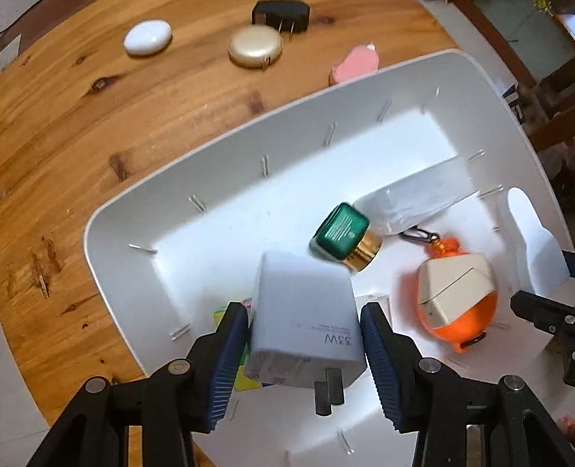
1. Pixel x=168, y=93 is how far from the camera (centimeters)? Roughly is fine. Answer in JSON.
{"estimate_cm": 24}
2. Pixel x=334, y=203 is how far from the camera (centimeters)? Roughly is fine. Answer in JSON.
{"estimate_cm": 24}
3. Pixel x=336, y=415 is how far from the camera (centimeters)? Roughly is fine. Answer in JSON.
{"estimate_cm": 21}
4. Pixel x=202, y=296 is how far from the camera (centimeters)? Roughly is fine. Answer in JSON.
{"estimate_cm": 22}
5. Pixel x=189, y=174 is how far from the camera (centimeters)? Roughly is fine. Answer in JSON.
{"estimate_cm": 16}
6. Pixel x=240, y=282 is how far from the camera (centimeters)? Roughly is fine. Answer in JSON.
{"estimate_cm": 22}
